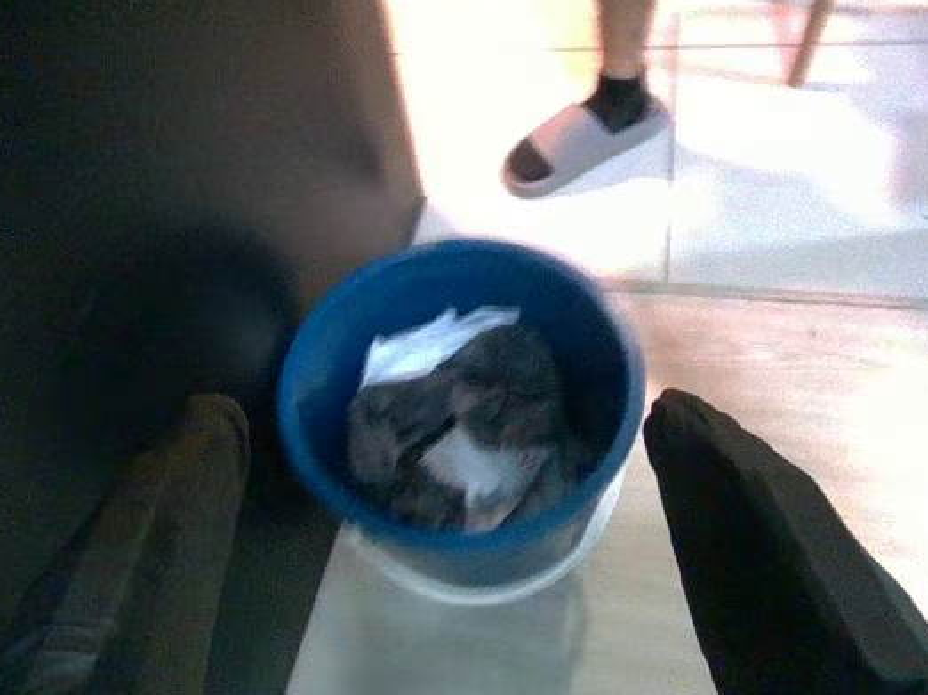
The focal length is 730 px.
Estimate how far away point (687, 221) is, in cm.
95.1
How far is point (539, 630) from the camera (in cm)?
70.6
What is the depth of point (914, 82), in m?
1.01
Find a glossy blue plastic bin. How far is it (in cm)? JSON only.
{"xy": [402, 290], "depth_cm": 68.9}
